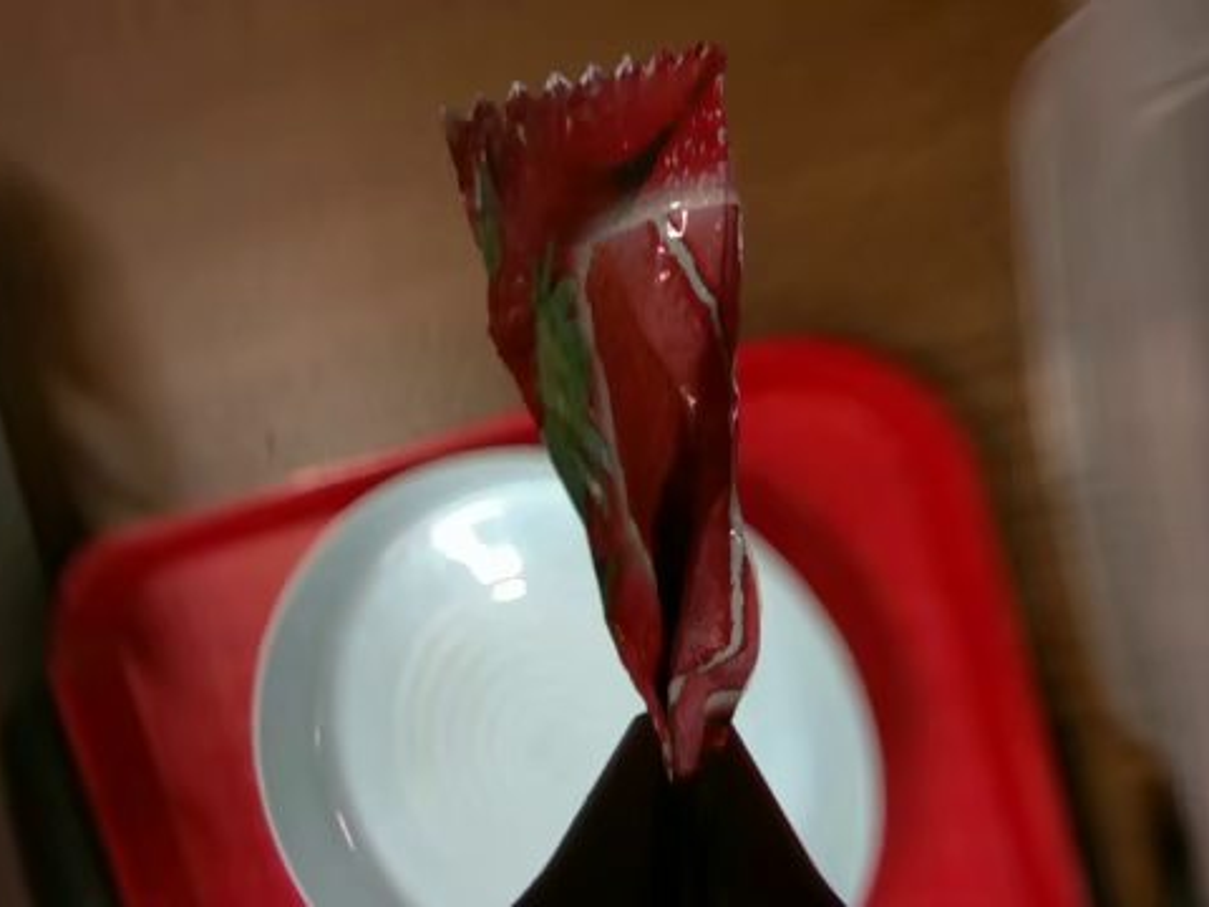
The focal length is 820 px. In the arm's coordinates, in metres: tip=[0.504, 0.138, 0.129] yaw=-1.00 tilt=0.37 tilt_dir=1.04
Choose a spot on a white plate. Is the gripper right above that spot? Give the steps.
White plate: pixel (449, 704)
Going straight down, the gripper lands at: (764, 532)
Gap right in the picture ≈ -0.095 m
Gap up in the picture ≈ -0.057 m
Picture right, in the arm's axes = (cos(yaw), sin(yaw)) = (cos(-1.00), sin(-1.00)) = (0.540, -0.841)
Picture up, in the arm's axes = (-sin(yaw), cos(yaw)) = (0.841, 0.540)
Move = gap right · picture right + gap up · picture up = -0.095 · (0.540, -0.841) + (-0.057) · (0.841, 0.540) = (-0.099, 0.049) m
Goal = tip + move = (0.504, 0.138) + (-0.099, 0.049) = (0.405, 0.187) m
Length of the move = √((-0.099)² + 0.049²) = 0.110 m
Lined up (within 0.02 m)? 0.110 ≥ 0.02, so no
